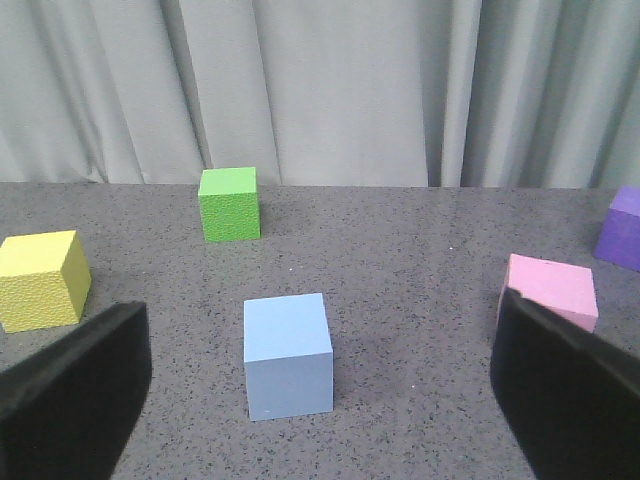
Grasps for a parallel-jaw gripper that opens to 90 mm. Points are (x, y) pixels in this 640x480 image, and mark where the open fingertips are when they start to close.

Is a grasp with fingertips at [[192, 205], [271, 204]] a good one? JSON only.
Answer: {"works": true}

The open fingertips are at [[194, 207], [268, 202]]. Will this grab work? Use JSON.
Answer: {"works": true}

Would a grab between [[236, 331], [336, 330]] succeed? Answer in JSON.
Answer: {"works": true}

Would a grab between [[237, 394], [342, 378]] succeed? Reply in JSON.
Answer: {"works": true}

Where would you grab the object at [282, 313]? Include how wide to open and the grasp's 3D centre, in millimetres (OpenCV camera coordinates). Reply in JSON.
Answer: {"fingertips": [[232, 361], [341, 349]], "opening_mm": 81, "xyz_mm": [-25, 102, 363]}

